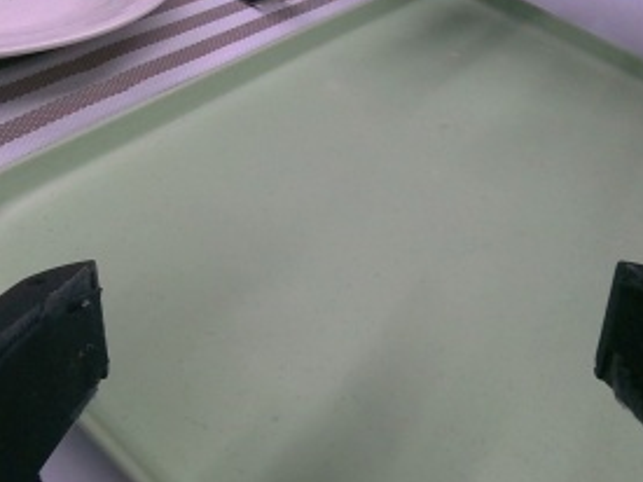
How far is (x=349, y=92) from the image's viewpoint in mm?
266

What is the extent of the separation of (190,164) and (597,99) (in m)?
0.26

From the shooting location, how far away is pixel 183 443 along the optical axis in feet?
0.46

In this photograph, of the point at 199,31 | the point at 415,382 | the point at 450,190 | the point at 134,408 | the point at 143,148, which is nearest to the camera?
the point at 134,408

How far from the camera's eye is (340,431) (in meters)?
0.15

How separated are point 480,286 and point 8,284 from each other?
16.8 centimetres

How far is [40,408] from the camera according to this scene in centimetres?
6.9

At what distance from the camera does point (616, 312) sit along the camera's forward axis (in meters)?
0.09

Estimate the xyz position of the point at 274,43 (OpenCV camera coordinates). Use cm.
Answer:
(-2.4, -10.1, 26.0)

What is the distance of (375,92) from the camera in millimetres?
271

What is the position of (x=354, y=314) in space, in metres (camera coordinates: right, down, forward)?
(0.011, 0.026, 0.180)

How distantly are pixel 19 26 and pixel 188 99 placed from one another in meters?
0.09

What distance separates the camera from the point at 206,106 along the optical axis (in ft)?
0.76

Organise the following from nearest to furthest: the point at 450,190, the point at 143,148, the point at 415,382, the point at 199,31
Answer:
1. the point at 415,382
2. the point at 143,148
3. the point at 450,190
4. the point at 199,31

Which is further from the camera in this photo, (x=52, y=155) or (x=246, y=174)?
(x=246, y=174)

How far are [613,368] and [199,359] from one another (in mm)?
113

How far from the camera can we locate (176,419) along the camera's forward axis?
14.4cm

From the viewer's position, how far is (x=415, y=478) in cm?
14.8

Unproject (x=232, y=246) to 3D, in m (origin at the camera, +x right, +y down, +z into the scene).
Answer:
(-0.033, 0.002, 0.187)

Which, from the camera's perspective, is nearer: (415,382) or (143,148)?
(415,382)

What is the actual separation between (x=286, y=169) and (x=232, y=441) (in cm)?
11.6

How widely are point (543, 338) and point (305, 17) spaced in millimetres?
230
